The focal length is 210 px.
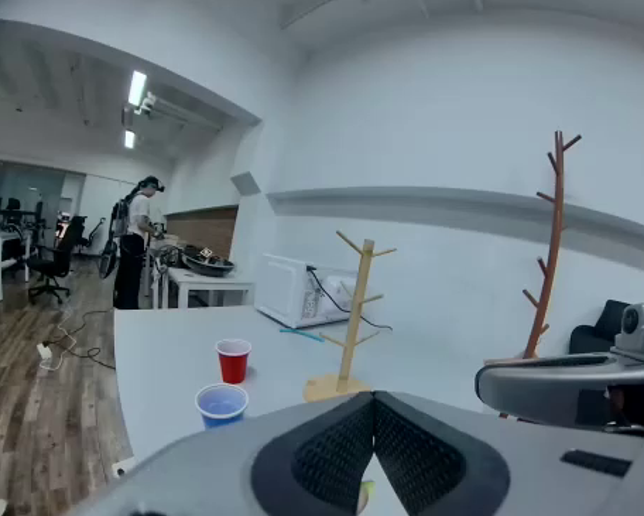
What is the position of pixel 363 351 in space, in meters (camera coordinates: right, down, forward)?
(0.134, 0.316, 0.665)

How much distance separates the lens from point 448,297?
91.3 centimetres

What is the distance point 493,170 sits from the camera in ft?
2.430

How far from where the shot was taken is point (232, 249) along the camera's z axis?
213.1 centimetres

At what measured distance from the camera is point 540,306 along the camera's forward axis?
466 mm

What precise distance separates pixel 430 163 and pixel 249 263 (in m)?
1.586

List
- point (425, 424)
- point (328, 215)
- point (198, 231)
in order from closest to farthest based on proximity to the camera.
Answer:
point (425, 424), point (328, 215), point (198, 231)

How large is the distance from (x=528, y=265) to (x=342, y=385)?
96.0 centimetres

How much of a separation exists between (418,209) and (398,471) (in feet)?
3.951

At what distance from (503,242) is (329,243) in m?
1.068

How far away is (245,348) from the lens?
0.437 metres

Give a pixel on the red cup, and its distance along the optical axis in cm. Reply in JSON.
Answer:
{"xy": [232, 361], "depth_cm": 39.1}

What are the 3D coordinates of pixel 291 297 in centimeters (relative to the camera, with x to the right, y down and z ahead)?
(-11.2, 14.1, 76.9)

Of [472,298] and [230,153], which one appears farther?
[230,153]

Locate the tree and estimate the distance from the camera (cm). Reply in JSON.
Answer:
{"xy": [359, 308], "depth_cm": 40.2}

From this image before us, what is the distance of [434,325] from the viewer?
93.2cm

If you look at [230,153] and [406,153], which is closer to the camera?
[406,153]

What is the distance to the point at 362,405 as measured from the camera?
0.087 metres

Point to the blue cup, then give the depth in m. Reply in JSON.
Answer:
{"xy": [221, 406], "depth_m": 0.267}

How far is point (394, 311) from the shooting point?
3.582 feet
